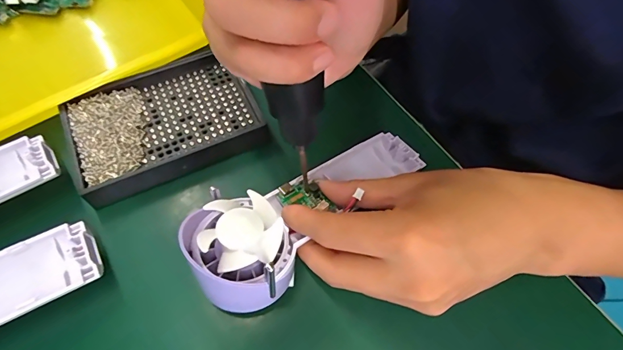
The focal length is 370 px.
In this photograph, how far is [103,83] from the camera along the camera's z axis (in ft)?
0.933

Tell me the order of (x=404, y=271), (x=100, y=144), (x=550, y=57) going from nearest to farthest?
(x=404, y=271), (x=550, y=57), (x=100, y=144)

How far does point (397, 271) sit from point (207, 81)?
219mm

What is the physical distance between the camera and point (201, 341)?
1.367 ft

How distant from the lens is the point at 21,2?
0.334 m

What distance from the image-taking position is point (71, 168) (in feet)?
0.845

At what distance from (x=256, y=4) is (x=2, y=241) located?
0.813 ft

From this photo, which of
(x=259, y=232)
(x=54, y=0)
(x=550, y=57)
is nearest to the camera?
(x=259, y=232)

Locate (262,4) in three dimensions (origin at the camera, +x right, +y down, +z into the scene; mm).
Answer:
(-18, -64, 139)

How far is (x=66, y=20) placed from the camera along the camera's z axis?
1.142 ft

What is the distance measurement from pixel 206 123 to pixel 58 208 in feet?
0.387

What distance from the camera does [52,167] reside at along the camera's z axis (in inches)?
9.77

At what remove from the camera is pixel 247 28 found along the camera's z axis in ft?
0.465

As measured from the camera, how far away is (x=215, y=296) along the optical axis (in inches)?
8.51

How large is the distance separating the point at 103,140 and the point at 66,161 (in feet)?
0.090

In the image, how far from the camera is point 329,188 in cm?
24.3

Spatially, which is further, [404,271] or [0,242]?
[0,242]

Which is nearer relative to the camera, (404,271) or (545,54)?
(404,271)

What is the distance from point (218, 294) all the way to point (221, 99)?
0.155 m

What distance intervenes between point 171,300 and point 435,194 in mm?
348

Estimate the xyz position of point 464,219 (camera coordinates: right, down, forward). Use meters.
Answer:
(0.075, 0.022, 0.180)

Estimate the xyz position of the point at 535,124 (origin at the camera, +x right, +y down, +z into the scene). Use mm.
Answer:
(167, -38, 275)
